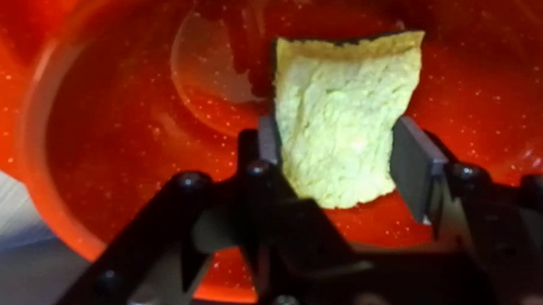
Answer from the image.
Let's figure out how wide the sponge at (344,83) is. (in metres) 0.045
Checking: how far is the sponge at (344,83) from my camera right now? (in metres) 0.157
